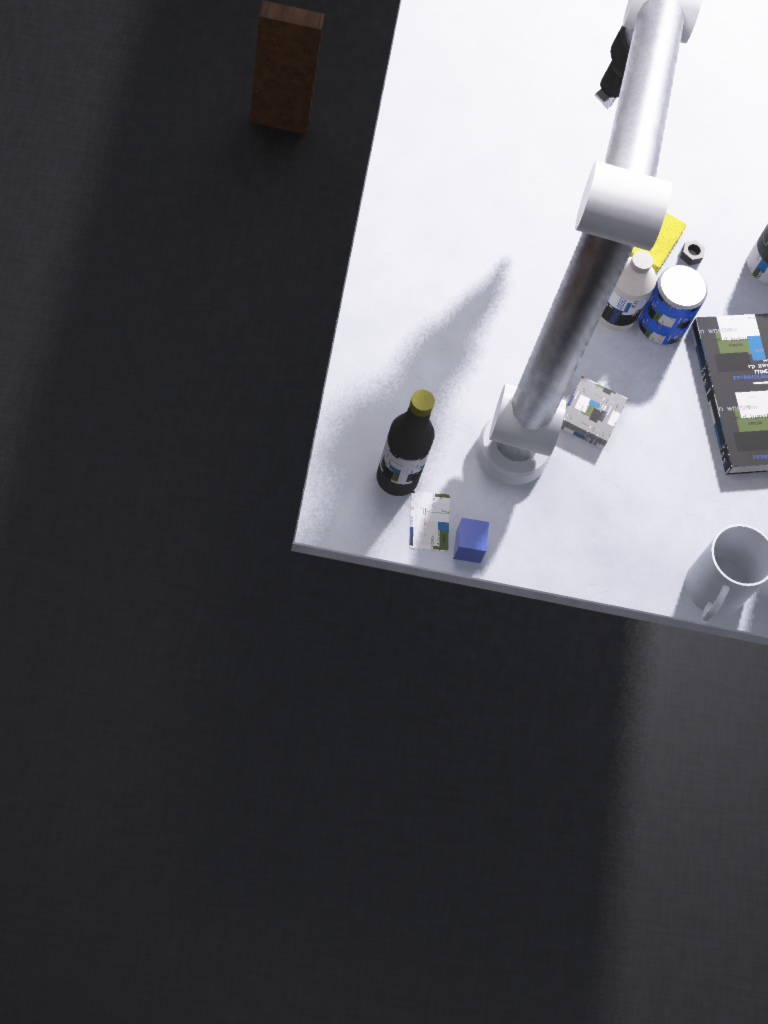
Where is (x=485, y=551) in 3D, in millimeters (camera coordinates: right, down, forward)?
(137, 53, 2159)

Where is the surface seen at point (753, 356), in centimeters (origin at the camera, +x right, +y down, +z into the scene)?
(54.5, -22.9, 236.0)

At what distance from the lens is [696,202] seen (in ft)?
8.180

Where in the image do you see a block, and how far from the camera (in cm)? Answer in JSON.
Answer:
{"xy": [471, 540], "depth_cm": 216.1}

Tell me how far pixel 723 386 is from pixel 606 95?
1.477 ft

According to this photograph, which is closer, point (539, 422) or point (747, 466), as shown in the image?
point (539, 422)

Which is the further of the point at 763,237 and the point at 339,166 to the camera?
the point at 339,166

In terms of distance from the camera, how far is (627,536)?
88.37 inches

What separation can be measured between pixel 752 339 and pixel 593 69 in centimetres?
54.0

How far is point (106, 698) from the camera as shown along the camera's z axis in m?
3.007

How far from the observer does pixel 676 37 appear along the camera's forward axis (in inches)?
78.32

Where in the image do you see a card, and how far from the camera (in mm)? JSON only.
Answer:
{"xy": [429, 521], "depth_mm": 2212}

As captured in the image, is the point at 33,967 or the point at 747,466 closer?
the point at 747,466

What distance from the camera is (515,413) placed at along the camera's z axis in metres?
2.135

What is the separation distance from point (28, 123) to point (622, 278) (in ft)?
5.677

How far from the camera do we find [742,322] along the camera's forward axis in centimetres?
238.2

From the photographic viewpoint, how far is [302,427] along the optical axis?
3.290m

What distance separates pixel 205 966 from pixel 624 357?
132.1 cm

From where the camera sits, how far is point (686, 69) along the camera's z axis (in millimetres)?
2598
